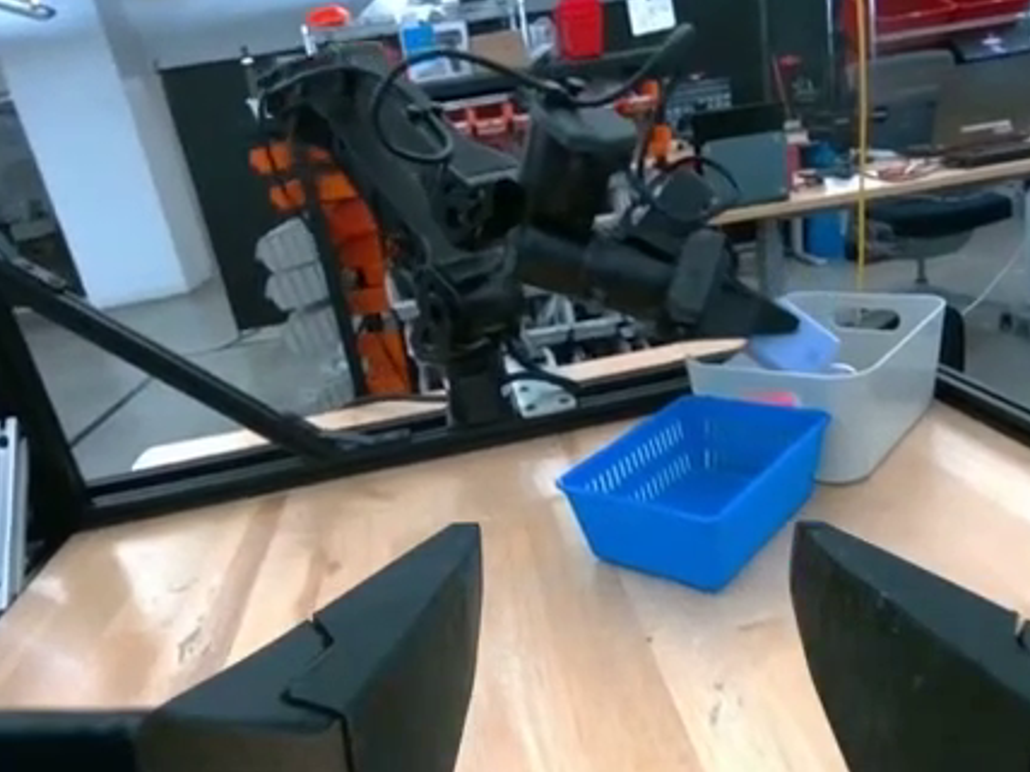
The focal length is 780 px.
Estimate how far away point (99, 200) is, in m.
4.63
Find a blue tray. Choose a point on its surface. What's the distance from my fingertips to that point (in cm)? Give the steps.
Where the fingertips would meet: at (635, 549), depth ~ 10.9 cm
Blue tray: at (687, 491), depth ~ 54.2 cm
Ahead = object depth - fingertip depth = 54.2 - 10.9 = 43.3 cm
Right of the fingertips ~ 7.8 cm
Down from the fingertips ~ 3.3 cm
Total distance = sqrt(ahead**2 + right**2 + down**2) = sqrt(43.3**2 + 7.8**2 + 3.3**2) = 44.1 cm
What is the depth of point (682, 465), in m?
0.56
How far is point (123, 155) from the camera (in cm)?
457.1
